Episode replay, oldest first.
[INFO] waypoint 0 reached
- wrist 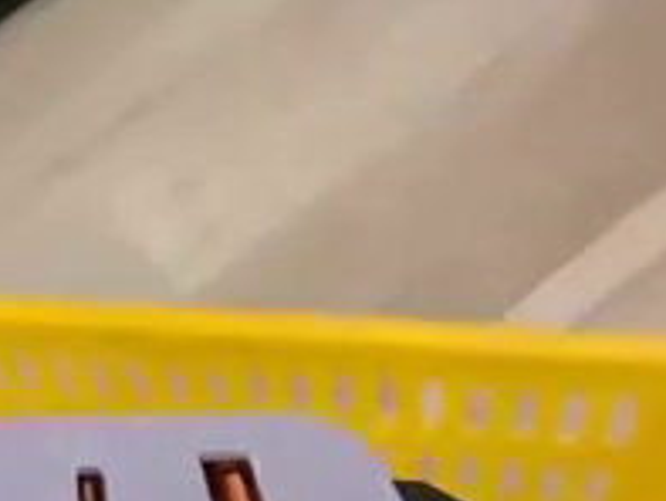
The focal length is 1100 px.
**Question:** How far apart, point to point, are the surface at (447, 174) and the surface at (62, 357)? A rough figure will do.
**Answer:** 10cm

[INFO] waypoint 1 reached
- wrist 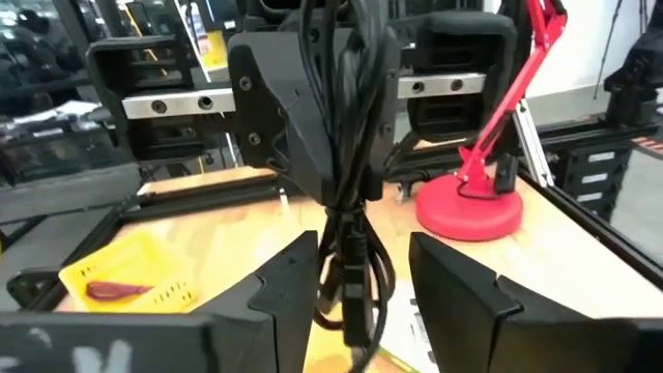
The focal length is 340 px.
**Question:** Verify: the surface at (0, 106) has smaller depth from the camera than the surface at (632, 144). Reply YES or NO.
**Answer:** NO

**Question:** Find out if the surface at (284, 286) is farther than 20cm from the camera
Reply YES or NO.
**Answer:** NO

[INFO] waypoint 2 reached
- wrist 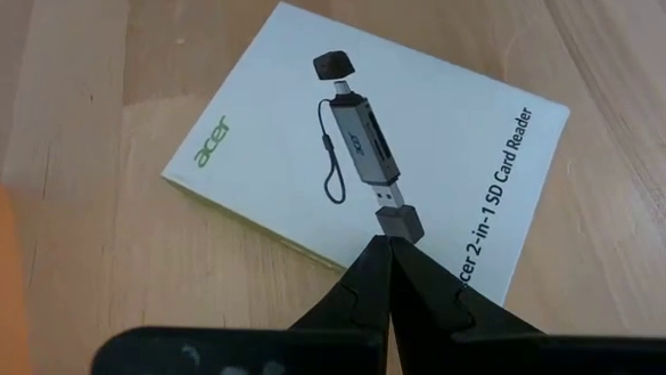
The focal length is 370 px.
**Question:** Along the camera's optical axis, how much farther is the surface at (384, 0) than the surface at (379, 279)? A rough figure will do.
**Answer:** 6cm

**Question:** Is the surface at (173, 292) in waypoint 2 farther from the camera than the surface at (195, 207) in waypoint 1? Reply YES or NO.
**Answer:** NO

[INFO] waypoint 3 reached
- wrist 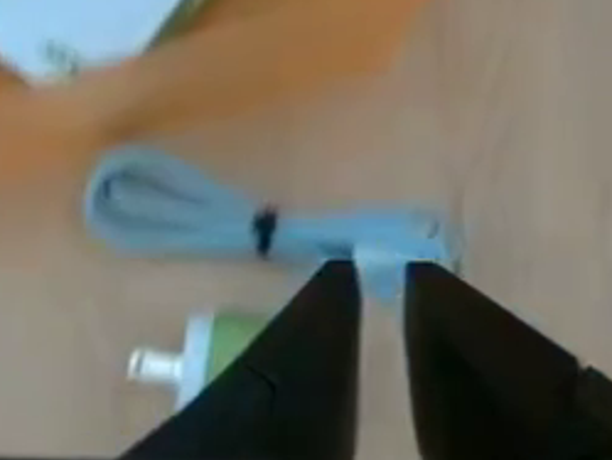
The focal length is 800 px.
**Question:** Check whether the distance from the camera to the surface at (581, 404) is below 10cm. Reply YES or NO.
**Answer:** YES

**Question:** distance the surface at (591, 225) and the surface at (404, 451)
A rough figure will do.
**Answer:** 9cm

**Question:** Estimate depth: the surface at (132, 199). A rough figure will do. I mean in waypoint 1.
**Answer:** 67cm

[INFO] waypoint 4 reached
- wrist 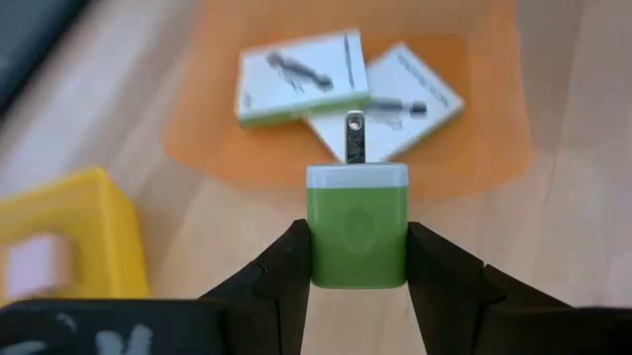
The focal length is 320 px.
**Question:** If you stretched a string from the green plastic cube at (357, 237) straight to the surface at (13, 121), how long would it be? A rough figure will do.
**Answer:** 42cm

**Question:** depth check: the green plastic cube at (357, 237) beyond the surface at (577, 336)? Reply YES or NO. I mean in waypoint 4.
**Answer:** YES

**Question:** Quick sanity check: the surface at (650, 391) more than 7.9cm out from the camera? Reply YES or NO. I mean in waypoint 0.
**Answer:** YES

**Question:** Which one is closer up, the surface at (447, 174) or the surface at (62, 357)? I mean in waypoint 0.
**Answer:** the surface at (62, 357)

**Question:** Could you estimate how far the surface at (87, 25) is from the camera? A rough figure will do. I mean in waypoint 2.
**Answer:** 14cm

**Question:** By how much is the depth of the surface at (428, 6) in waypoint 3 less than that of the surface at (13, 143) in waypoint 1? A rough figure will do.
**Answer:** 141cm

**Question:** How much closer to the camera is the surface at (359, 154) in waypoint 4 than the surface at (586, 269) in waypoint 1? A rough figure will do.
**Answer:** 26cm

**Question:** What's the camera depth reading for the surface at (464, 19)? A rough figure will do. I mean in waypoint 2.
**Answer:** 13cm

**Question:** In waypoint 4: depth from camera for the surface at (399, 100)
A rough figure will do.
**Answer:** 28cm

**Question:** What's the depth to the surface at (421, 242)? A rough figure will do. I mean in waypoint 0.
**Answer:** 25cm

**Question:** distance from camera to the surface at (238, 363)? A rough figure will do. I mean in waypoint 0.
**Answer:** 19cm

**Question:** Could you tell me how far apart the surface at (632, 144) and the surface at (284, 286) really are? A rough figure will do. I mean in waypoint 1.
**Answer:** 80cm

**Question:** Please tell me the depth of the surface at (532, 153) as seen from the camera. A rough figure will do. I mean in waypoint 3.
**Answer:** 24cm

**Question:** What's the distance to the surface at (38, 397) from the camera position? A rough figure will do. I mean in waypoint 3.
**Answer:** 24cm

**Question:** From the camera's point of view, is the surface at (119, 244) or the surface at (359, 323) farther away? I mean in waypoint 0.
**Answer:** the surface at (119, 244)

